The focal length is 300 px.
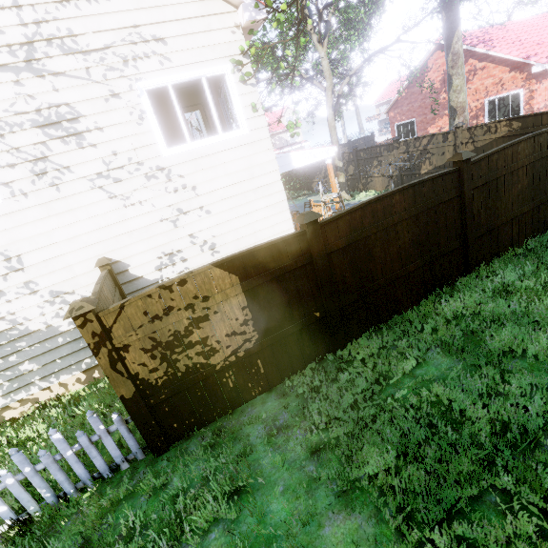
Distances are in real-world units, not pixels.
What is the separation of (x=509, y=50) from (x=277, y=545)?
23.1 metres

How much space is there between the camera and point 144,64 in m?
5.85

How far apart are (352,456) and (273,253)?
2792mm

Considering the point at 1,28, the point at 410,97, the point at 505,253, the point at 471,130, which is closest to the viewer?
the point at 1,28

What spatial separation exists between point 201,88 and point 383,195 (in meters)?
7.84

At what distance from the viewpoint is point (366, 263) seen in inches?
210

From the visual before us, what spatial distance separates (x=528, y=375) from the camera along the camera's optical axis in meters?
4.06

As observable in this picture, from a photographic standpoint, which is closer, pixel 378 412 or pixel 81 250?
pixel 378 412

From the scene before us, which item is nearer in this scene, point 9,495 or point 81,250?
point 9,495

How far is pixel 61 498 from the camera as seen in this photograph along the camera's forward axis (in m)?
4.17

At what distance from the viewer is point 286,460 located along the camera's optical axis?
3872 millimetres

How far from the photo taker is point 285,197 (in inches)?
304

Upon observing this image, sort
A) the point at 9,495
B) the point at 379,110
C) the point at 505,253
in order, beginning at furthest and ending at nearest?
the point at 379,110
the point at 505,253
the point at 9,495

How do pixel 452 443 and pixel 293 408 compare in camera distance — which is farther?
pixel 293 408

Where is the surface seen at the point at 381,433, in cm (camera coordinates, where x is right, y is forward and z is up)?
(133, 382, -197)

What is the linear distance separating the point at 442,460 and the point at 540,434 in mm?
1062

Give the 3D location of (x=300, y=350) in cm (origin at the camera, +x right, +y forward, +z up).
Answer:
(44, 517, -128)

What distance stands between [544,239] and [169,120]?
1000 centimetres

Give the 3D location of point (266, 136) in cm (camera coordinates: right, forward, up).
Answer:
(-19, 716, 324)

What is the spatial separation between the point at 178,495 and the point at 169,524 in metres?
0.32

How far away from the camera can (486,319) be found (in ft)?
17.0

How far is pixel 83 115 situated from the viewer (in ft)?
18.5

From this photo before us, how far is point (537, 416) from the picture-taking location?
3417mm
